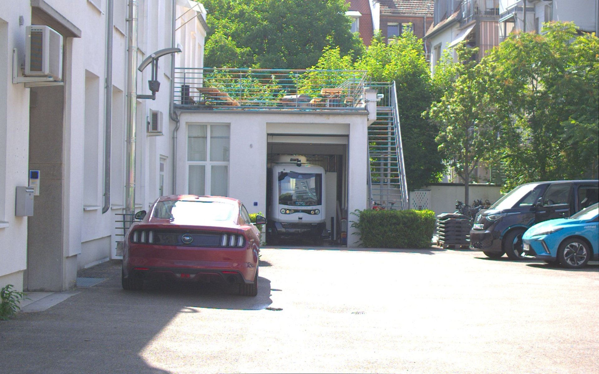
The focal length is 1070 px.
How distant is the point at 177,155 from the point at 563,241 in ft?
41.1

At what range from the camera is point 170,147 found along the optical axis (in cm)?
2901

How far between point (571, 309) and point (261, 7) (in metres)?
49.0

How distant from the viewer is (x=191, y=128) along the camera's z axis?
31324mm

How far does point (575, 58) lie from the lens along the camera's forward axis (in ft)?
123

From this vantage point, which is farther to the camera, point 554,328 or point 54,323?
point 554,328

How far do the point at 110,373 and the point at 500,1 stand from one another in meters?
54.9

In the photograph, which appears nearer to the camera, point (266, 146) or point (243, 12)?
point (266, 146)

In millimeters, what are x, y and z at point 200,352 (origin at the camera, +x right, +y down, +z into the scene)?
(-890, 1533, 9755)

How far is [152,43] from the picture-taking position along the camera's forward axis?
83.0ft

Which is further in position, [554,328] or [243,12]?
[243,12]

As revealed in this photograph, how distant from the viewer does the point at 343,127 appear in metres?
31.9

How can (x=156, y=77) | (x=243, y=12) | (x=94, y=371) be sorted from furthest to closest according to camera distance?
(x=243, y=12), (x=156, y=77), (x=94, y=371)

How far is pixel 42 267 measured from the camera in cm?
1432

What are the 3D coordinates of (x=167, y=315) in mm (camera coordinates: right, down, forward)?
(-1508, 1531, 12430)

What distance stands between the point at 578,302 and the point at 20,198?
8.07 m

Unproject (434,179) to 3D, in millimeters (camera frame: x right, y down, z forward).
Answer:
(5383, -122, 41908)

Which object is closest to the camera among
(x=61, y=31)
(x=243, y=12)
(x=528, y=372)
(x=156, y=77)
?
(x=528, y=372)

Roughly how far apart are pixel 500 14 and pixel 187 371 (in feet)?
169

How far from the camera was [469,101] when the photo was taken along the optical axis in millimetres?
37548

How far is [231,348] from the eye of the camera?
10.0 meters

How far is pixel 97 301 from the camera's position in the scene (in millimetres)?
13469

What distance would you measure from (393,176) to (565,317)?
80.1 ft
